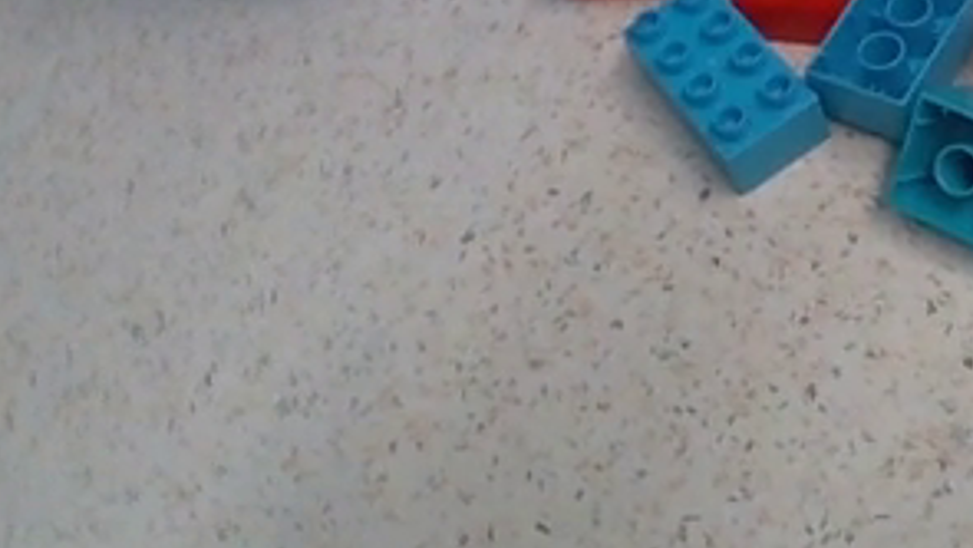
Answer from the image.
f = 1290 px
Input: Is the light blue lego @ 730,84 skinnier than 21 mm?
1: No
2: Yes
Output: 1
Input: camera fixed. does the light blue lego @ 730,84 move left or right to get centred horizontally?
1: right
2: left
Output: 2
